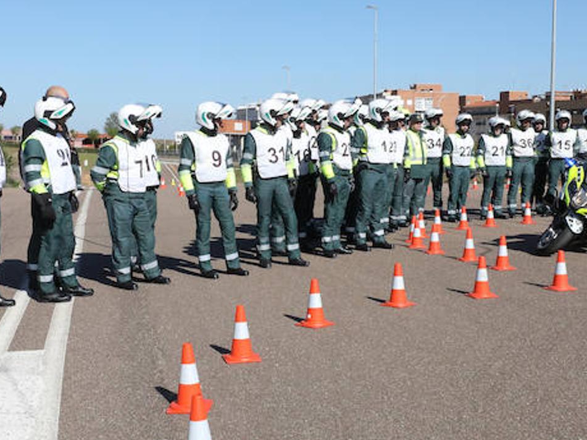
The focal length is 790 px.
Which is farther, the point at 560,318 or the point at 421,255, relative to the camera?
the point at 421,255

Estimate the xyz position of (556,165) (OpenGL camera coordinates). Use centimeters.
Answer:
(576, 120, -1767)

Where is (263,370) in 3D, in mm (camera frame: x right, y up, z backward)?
(-231, -1142, -5973)

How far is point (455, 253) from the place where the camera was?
1240 cm

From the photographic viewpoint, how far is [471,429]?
4719 mm

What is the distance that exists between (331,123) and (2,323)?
6.23 metres

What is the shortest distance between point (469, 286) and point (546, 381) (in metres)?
3.90

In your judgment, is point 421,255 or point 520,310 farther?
point 421,255

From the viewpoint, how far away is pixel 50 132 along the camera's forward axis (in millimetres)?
8820

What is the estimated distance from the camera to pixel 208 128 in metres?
10.2

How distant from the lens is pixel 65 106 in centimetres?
883

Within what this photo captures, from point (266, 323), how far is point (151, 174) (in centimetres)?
296

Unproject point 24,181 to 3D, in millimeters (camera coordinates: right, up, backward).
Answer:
(-3101, 449, -8961)

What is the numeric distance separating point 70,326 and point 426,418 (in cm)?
394

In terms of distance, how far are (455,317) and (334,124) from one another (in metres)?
5.05

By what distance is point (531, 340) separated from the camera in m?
6.86

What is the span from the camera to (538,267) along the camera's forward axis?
432 inches

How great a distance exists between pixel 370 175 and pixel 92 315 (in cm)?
577

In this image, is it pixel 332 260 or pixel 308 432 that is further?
pixel 332 260

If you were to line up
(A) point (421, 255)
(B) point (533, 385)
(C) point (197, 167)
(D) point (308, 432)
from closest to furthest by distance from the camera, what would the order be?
(D) point (308, 432) → (B) point (533, 385) → (C) point (197, 167) → (A) point (421, 255)

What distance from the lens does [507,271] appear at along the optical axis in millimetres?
10588

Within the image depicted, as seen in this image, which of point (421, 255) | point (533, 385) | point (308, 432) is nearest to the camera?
point (308, 432)

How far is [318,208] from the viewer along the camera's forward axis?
892 inches
